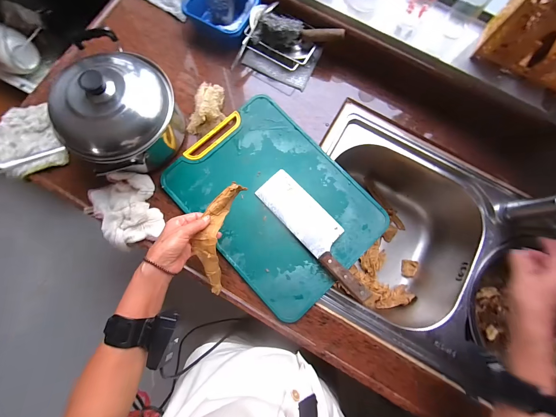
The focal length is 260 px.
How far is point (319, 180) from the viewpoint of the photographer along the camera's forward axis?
53.8cm

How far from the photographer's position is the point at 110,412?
299mm

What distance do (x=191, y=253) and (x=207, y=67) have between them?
0.442m

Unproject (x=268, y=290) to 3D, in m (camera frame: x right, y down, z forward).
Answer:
(-0.019, 0.157, 0.492)

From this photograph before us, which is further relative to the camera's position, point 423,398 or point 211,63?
point 211,63

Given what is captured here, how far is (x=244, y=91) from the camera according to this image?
60.7 centimetres

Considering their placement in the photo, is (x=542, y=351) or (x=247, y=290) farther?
(x=247, y=290)

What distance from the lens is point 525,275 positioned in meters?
0.371

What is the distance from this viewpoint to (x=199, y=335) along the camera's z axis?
0.703m

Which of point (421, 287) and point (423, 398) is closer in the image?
point (423, 398)

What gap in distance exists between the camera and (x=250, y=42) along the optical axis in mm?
558

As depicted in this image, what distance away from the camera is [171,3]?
61.8cm

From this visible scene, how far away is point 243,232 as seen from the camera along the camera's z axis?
51.4 cm

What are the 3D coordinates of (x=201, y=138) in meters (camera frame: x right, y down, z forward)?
(-0.165, -0.150, 0.553)

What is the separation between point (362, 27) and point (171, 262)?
57.7cm

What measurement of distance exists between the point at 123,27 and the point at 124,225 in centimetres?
47.1

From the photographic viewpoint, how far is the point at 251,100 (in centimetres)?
56.3

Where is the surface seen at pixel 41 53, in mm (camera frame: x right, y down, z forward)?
(-772, -506, 842)

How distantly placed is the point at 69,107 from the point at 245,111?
31.0cm

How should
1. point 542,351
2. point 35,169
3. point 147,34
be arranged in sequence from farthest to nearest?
point 147,34 → point 35,169 → point 542,351

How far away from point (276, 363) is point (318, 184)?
1.107 ft

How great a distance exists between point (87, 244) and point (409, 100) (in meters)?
2.019

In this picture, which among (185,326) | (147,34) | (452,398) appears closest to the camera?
(452,398)
